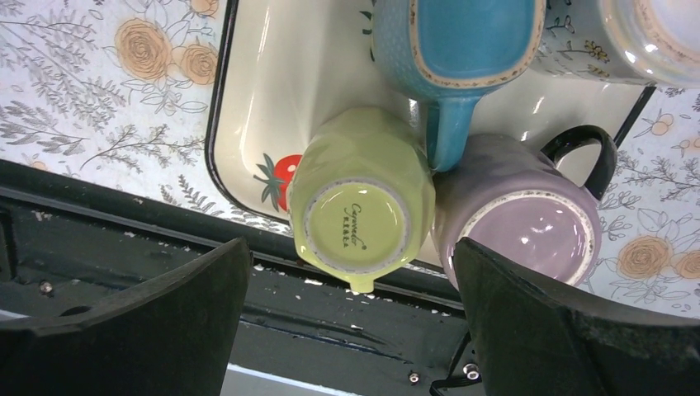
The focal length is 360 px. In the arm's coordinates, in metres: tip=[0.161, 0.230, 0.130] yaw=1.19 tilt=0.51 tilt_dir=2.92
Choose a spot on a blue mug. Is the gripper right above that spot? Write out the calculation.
Blue mug: at (453, 45)
Where the gripper would land: (354, 232)
Gap right in the picture ≈ 0.038 m
Gap up in the picture ≈ 0.078 m
Picture right, in the arm's axes = (cos(yaw), sin(yaw)) = (cos(1.19), sin(1.19)) = (0.372, 0.928)
Picture up, in the arm's axes = (-sin(yaw), cos(yaw)) = (-0.928, 0.372)
Move = gap right × picture right + gap up × picture up = 0.038 × (0.372, 0.928) + 0.078 × (-0.928, 0.372) = (-0.058, 0.064) m
Goal = tip + move = (0.161, 0.230) + (-0.058, 0.064) = (0.103, 0.294) m
Distance to move = √((-0.058)² + 0.064²) = 0.086 m
Lined up (within 0.02 m)? 0.086 ≥ 0.02, so no
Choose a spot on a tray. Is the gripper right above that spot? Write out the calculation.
Tray: at (302, 74)
Where the gripper would land: (354, 232)
Gap right in the picture ≈ -0.044 m
Gap up in the picture ≈ 0.064 m
Picture right, in the arm's axes = (cos(yaw), sin(yaw)) = (cos(1.19), sin(1.19)) = (0.372, 0.928)
Picture up, in the arm's axes = (-sin(yaw), cos(yaw)) = (-0.928, 0.372)
Move = gap right × picture right + gap up × picture up = -0.044 × (0.372, 0.928) + 0.064 × (-0.928, 0.372) = (-0.076, -0.017) m
Goal = tip + move = (0.161, 0.230) + (-0.076, -0.017) = (0.085, 0.213) m
Distance to move = √((-0.076)² + (-0.017)²) = 0.078 m
Lined up (within 0.02 m)? 0.078 ≥ 0.02, so no
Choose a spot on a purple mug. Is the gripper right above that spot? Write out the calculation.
Purple mug: at (508, 204)
Where the gripper would land: (354, 232)
Gap right in the picture ≈ 0.075 m
Gap up in the picture ≈ 0.005 m
Picture right, in the arm's axes = (cos(yaw), sin(yaw)) = (cos(1.19), sin(1.19)) = (0.372, 0.928)
Picture up, in the arm's axes = (-sin(yaw), cos(yaw)) = (-0.928, 0.372)
Move = gap right × picture right + gap up × picture up = 0.075 × (0.372, 0.928) + 0.005 × (-0.928, 0.372) = (0.023, 0.071) m
Goal = tip + move = (0.161, 0.230) + (0.023, 0.071) = (0.184, 0.301) m
Distance to move = √(0.023² + 0.071²) = 0.075 m
Lined up (within 0.02 m)? 0.075 ≥ 0.02, so no
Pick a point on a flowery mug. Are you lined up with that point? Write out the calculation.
Flowery mug: at (626, 41)
Where the gripper would land: (354, 232)
Gap right in the picture ≈ 0.095 m
Gap up in the picture ≈ 0.078 m
Picture right, in the arm's axes = (cos(yaw), sin(yaw)) = (cos(1.19), sin(1.19)) = (0.372, 0.928)
Picture up, in the arm's axes = (-sin(yaw), cos(yaw)) = (-0.928, 0.372)
Move = gap right × picture right + gap up × picture up = 0.095 × (0.372, 0.928) + 0.078 × (-0.928, 0.372) = (-0.037, 0.117) m
Goal = tip + move = (0.161, 0.230) + (-0.037, 0.117) = (0.124, 0.347) m
Distance to move = √((-0.037)² + 0.117²) = 0.123 m
Lined up (within 0.02 m)? 0.123 ≥ 0.02, so no
